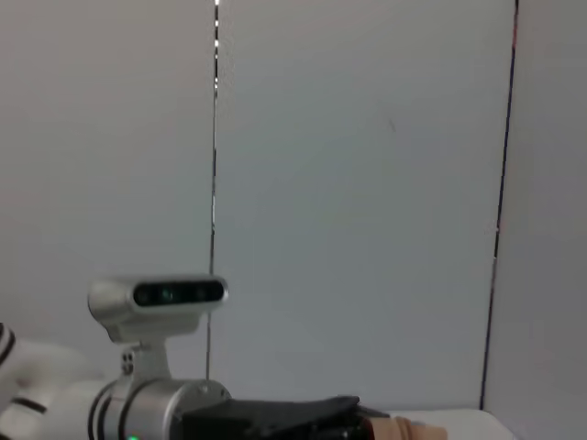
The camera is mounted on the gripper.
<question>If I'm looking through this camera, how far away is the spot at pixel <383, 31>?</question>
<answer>74 centimeters</answer>
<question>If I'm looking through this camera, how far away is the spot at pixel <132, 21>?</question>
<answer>70 centimeters</answer>
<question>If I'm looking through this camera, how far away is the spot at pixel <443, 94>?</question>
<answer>77 centimeters</answer>
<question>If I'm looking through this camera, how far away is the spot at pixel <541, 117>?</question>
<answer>73 centimeters</answer>
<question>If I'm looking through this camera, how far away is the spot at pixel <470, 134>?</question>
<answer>78 centimeters</answer>
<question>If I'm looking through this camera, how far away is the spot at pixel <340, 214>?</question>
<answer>77 centimeters</answer>
